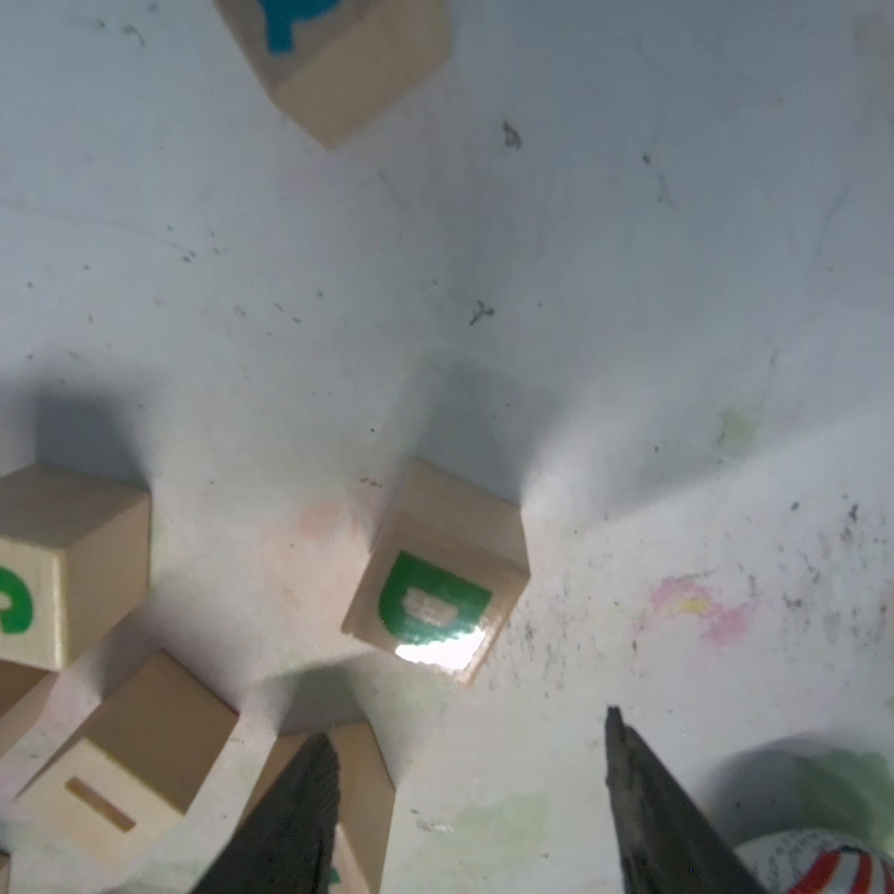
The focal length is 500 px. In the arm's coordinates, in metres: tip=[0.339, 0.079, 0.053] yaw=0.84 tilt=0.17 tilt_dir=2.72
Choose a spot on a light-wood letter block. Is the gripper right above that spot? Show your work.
Light-wood letter block: at (112, 793)
Where the gripper would land: (466, 696)
Gap right in the picture ≈ -0.084 m
Gap up in the picture ≈ -0.029 m
Picture right, in the arm's axes = (cos(yaw), sin(yaw)) = (cos(0.84), sin(0.84)) = (0.667, 0.745)
Picture up, in the arm's axes = (-sin(yaw), cos(yaw)) = (-0.745, 0.667)
Move = gap right · picture right + gap up · picture up = -0.084 · (0.667, 0.745) + (-0.029) · (-0.745, 0.667) = (-0.034, -0.082) m
Goal = tip + move = (0.339, 0.079) + (-0.034, -0.082) = (0.305, -0.003) m
Length of the move = √((-0.034)² + (-0.082)²) = 0.089 m
Lined up (within 0.02 m)? 0.089 ≥ 0.02, so no
